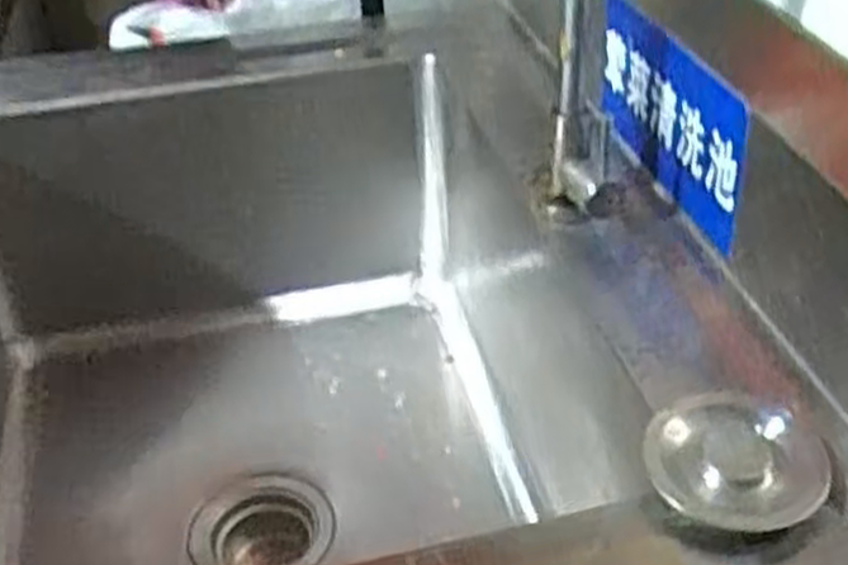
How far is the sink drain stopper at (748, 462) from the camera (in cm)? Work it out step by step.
Edges: (643, 460), (831, 460)
True size ≈ 8.9 cm
Size in pixels = 831 - 643 = 188 px
Focal length ≈ 1000 px
Depth = focal length × true size / size in pixels = 1000 × 8.9 / 188 = 47.3 cm
